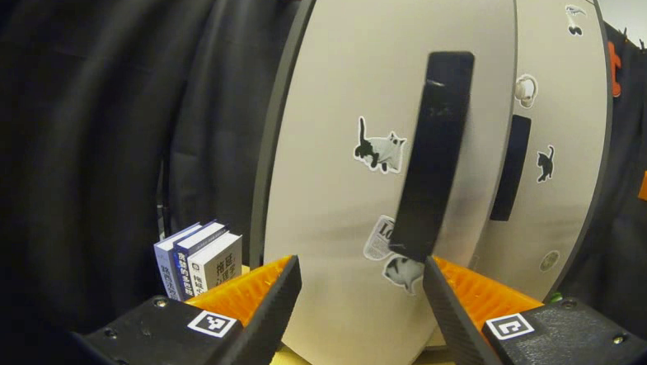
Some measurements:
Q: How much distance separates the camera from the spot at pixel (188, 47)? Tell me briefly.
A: Maybe 54.4 centimeters.
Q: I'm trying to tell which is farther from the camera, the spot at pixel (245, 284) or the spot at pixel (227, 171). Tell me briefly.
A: The spot at pixel (227, 171) is further.
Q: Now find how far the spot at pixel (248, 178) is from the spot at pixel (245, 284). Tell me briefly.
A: Around 61.0 centimeters, point to point.
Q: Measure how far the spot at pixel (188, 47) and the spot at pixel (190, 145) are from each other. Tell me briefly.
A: They're about 29.6 centimeters apart.
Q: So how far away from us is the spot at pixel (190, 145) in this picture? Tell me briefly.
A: Around 64.5 centimeters.
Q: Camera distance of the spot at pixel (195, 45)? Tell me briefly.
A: Somewhere near 56.7 centimeters.
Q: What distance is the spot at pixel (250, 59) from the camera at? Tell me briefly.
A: 62.5 centimeters, roughly.
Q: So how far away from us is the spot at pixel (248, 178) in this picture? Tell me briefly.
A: 70.1 centimeters from the camera.
